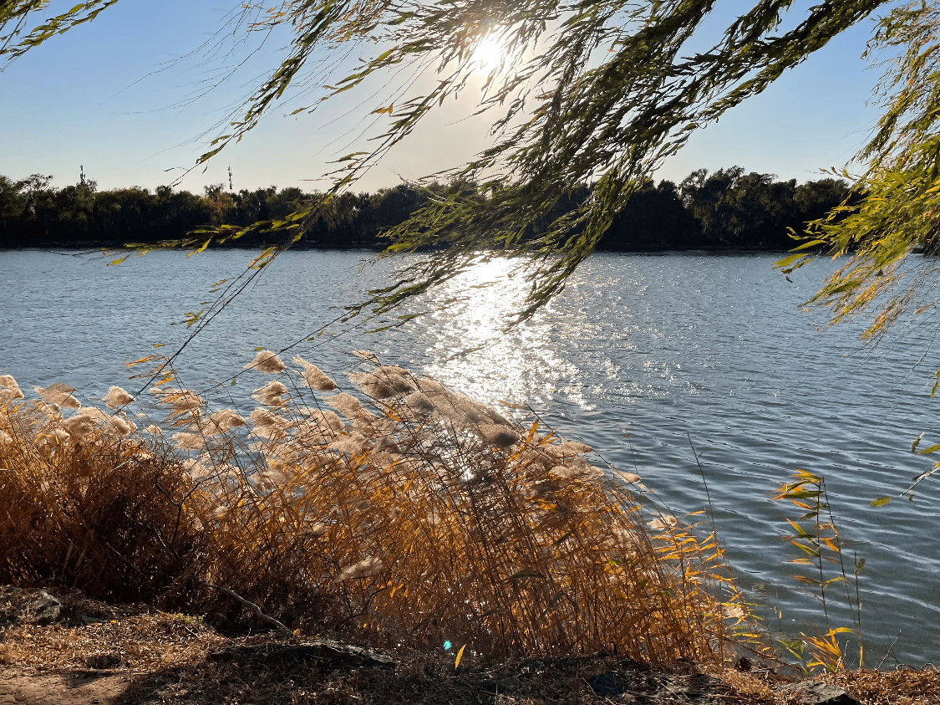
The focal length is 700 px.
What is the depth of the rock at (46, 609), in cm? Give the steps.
Edges: (43, 590), (43, 624)
Real size ~ 19.3 cm
Size in pixels = 624 - 590 = 34 px
Depth = focal length * real size / size in pixels = 700 * 19.3 / 34 = 397.4 cm
